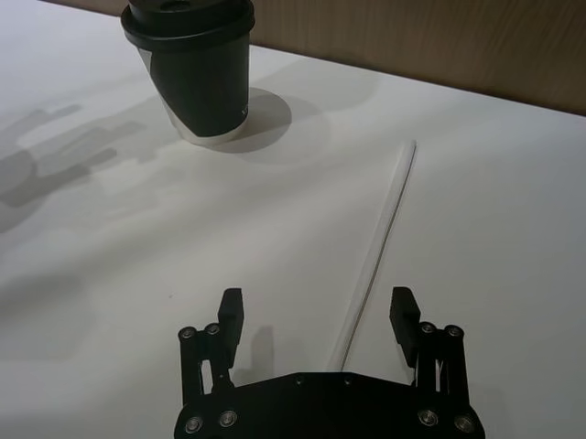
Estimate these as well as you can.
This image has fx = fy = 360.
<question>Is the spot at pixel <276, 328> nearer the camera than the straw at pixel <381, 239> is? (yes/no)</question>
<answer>Yes</answer>
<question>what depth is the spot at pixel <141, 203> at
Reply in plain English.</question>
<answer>The range from the camera to the spot at pixel <141, 203> is 26.5 centimetres.</answer>
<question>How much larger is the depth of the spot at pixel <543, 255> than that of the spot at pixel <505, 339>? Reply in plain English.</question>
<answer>Along the viewing axis, the spot at pixel <543, 255> lies beyond the spot at pixel <505, 339> by 3.5 centimetres.</answer>
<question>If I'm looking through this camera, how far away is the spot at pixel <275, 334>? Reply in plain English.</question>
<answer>In this image, the depth of the spot at pixel <275, 334> is roughly 20.7 centimetres.</answer>
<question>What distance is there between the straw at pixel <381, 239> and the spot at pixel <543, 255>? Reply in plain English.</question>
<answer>The distance of the straw at pixel <381, 239> from the spot at pixel <543, 255> is about 11.0 centimetres.</answer>
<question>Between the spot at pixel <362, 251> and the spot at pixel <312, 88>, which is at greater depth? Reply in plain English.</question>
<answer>Of the spot at pixel <362, 251> and the spot at pixel <312, 88>, the one sitting further away is the spot at pixel <312, 88>.</answer>
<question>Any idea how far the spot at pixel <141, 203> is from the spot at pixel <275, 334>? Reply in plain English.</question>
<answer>The spot at pixel <275, 334> lies at a distance from the spot at pixel <141, 203> of about 14.1 centimetres.</answer>
